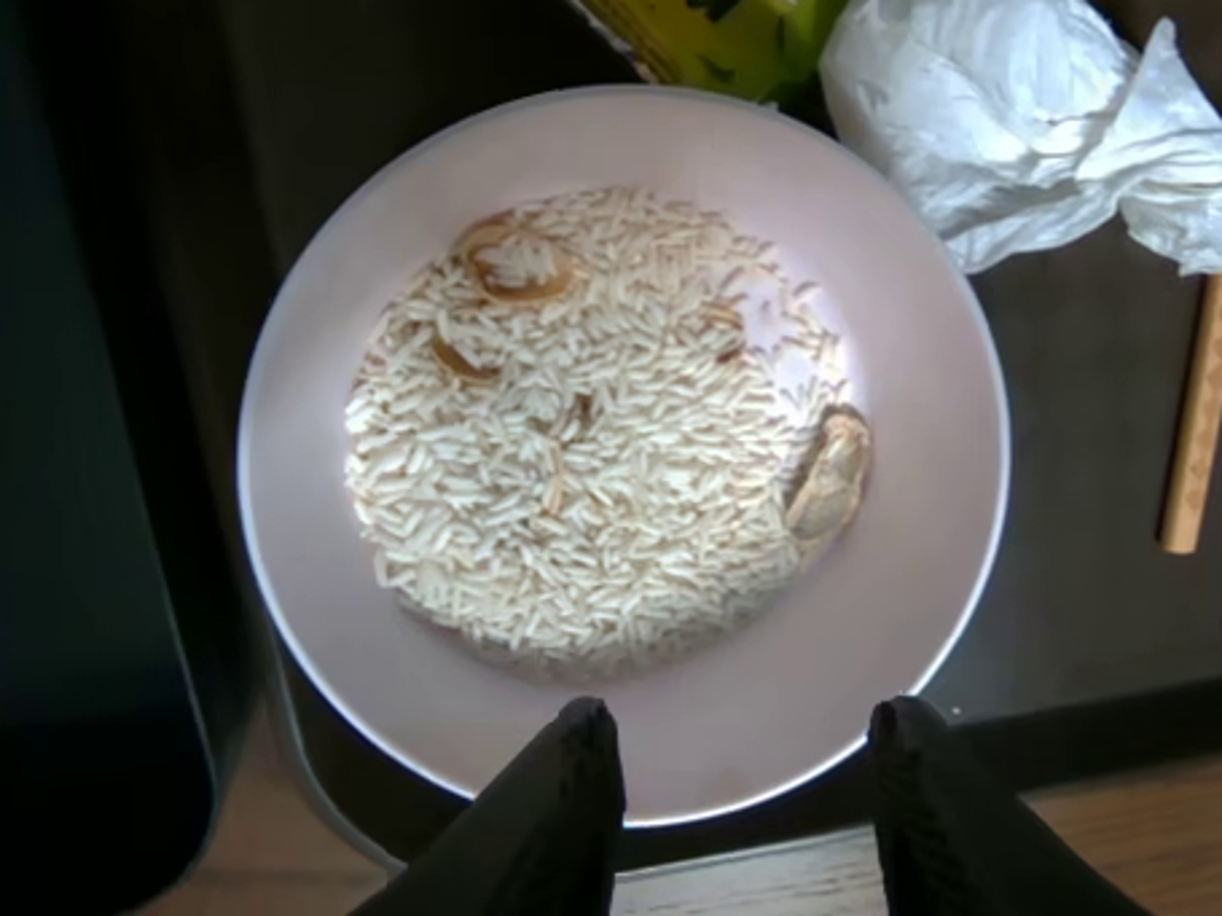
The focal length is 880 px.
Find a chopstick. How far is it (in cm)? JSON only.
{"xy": [1180, 530], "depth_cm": 19.9}
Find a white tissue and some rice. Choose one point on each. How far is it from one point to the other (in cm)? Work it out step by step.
White tissue: at (1032, 132), depth ~ 15.8 cm
Rice: at (573, 482), depth ~ 16.4 cm
Gap in the image plane ~ 10.6 cm
Depth gap = 16.4 - 15.8 = 0.6 cm
Straight-line distance = sqrt(gap in the image plane**2 + depth gap**2) = sqrt(10.6**2 + 0.6**2) = 10.6 cm
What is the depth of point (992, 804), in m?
0.071
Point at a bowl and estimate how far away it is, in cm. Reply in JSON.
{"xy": [745, 715], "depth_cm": 17.0}
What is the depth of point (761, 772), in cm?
16.1
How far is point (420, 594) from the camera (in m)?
0.157
